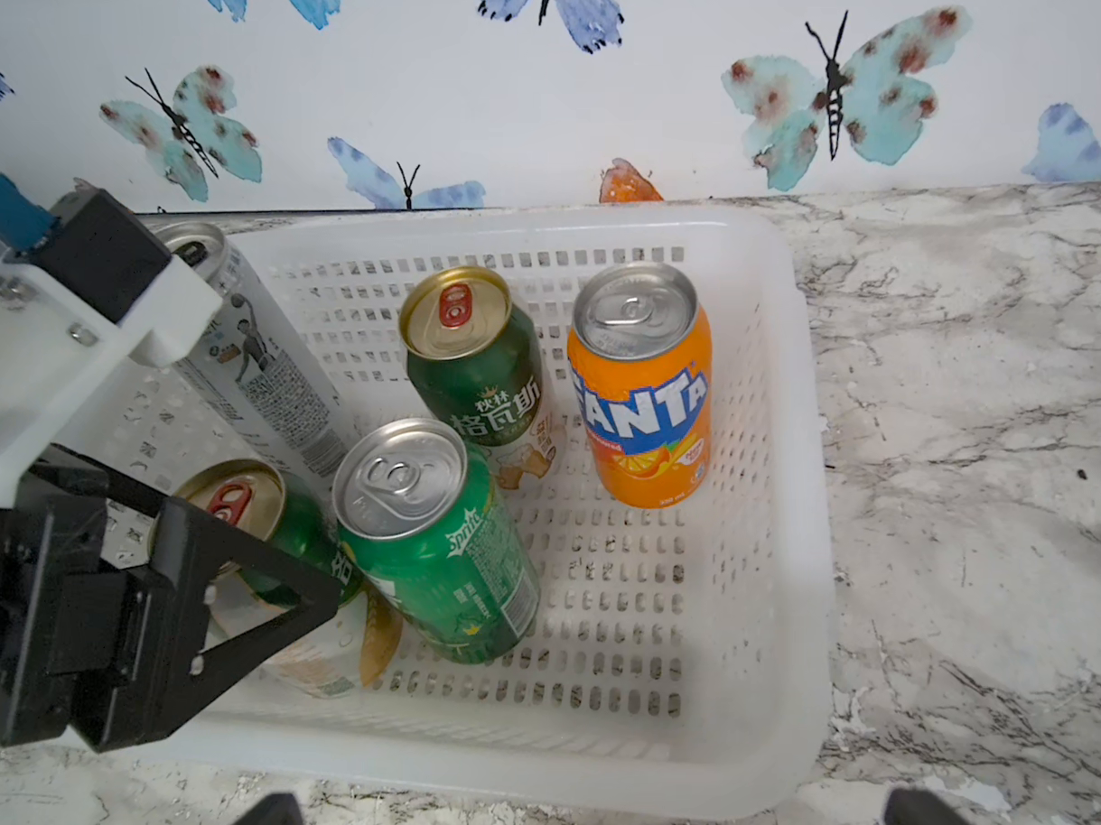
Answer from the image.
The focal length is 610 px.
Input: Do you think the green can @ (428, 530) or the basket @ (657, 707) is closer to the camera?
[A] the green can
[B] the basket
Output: A
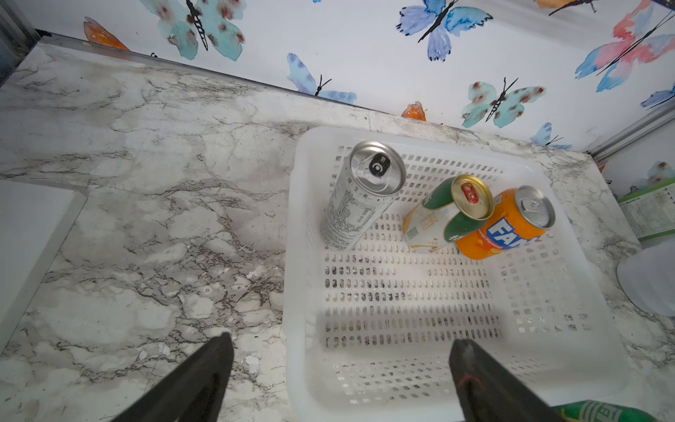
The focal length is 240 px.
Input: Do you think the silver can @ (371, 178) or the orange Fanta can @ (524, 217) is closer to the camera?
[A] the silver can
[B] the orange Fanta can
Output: A
